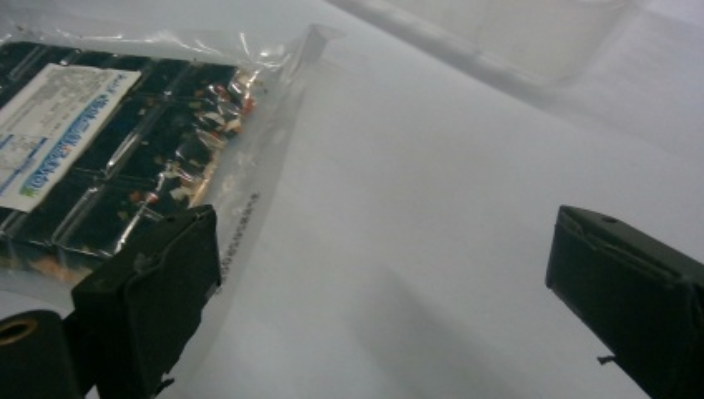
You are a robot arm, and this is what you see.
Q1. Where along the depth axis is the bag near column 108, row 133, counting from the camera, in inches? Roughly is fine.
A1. 7in

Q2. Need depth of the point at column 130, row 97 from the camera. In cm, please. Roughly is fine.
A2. 19cm

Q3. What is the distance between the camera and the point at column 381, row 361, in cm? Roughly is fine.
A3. 14cm

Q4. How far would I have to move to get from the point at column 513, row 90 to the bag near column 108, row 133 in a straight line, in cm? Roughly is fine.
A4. 22cm

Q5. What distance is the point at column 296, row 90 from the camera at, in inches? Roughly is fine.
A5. 9in

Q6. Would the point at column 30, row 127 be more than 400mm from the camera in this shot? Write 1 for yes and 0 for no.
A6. 0

